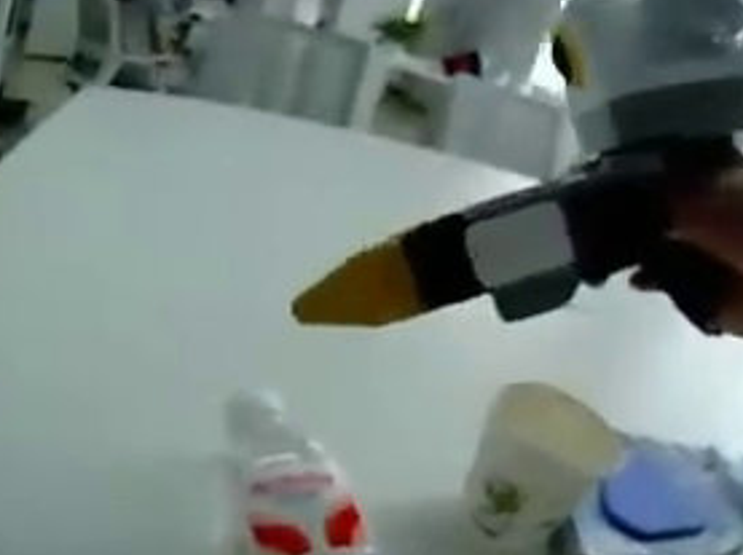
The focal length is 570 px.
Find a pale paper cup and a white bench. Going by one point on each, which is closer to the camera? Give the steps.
Pale paper cup: pixel (537, 459), depth ≈ 26.3 cm
White bench: pixel (68, 315), depth ≈ 32.9 cm
Depths: 26.3 < 32.9
Answer: pale paper cup
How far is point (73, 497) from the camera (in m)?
0.23
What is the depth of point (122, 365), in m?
0.31
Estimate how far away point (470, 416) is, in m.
0.41
